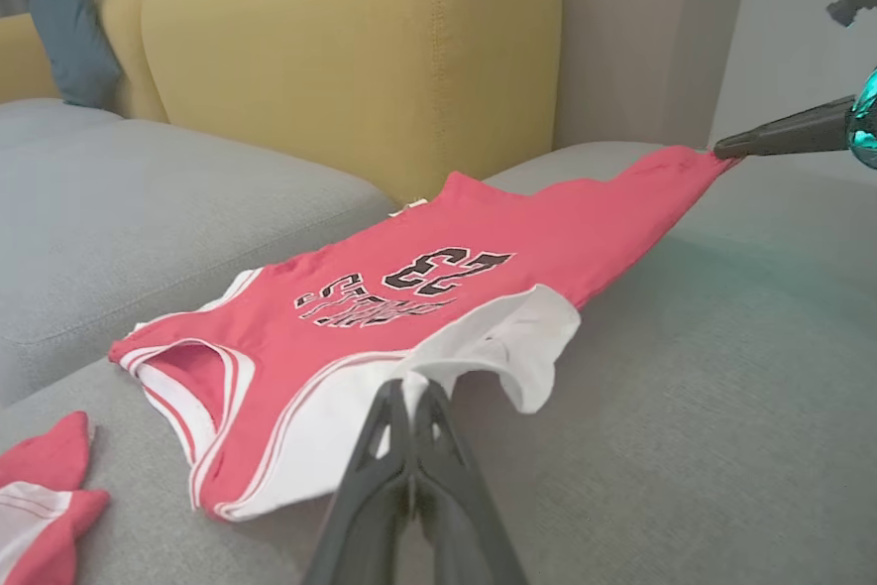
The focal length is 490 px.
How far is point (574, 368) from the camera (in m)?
0.305
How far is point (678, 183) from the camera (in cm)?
34.3
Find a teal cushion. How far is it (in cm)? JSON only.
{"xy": [63, 7], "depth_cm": 137.1}
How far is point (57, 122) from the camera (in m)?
1.394
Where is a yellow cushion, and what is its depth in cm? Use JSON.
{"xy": [381, 74], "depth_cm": 69.5}
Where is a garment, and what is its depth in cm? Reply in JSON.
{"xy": [262, 367], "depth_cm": 31.2}
